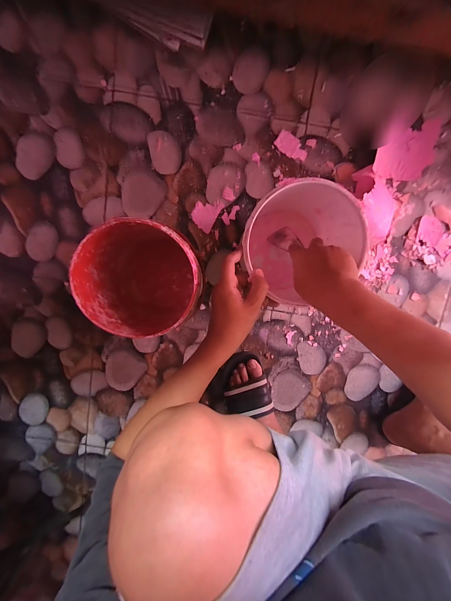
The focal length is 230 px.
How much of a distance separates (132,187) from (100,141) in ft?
0.34

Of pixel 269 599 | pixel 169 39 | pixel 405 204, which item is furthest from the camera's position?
pixel 405 204

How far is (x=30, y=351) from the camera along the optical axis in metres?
0.52

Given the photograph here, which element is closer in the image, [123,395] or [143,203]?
[143,203]

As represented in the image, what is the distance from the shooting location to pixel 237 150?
1.559 feet

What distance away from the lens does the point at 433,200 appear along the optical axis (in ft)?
1.62

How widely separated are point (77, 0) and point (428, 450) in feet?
3.65

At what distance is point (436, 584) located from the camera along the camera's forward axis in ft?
0.54

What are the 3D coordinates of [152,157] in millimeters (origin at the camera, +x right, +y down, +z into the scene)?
(-153, -301, 474)

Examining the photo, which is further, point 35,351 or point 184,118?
point 35,351

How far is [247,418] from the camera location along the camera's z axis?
0.26 meters

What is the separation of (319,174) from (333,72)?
0.631ft

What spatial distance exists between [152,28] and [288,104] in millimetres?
287

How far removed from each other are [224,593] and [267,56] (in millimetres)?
744

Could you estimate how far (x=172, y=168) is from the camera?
0.48 metres

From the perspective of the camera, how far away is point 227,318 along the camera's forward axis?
298 mm

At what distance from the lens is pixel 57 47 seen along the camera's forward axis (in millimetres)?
443

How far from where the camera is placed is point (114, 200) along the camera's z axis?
1.576 feet

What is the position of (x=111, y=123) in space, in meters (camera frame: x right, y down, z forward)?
(-0.232, -0.361, 0.459)

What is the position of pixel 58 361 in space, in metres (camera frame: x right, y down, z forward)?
(-0.394, 0.144, 0.533)

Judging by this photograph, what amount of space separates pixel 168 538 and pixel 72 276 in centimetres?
31.2

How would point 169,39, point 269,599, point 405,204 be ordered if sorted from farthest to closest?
point 405,204
point 169,39
point 269,599
